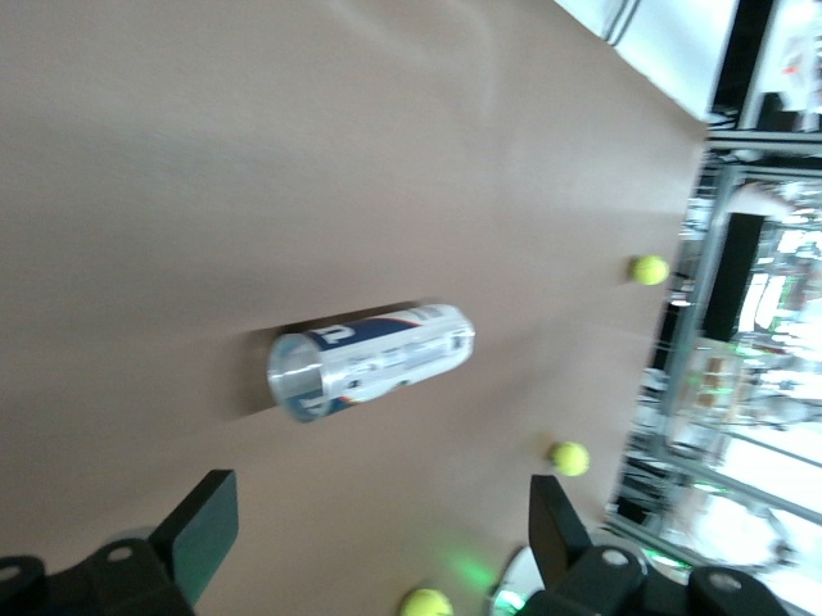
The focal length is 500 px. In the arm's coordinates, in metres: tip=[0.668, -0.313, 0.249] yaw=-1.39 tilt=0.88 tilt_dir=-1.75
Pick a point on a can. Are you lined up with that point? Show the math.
Can: pixel (332, 368)
Where the gripper would land, going straight down: (107, 322)
Gap right in the image ≈ 0.129 m
Gap up in the image ≈ -0.064 m
Image right, in the arm's axes = (cos(yaw), sin(yaw)) = (cos(-1.39), sin(-1.39)) = (0.180, -0.984)
Image up, in the arm's axes = (-sin(yaw), cos(yaw)) = (0.984, 0.180)
Move = gap right · image right + gap up · image up = 0.129 · (0.180, -0.984) + (-0.064) · (0.984, 0.180) = (-0.040, -0.138) m
Target = tip + move = (0.668, -0.313) + (-0.040, -0.138) = (0.628, -0.451) m
Distance to move = √((-0.040)² + (-0.138)²) = 0.144 m
Lined up (within 0.02 m)? 0.144 ≥ 0.02, so no
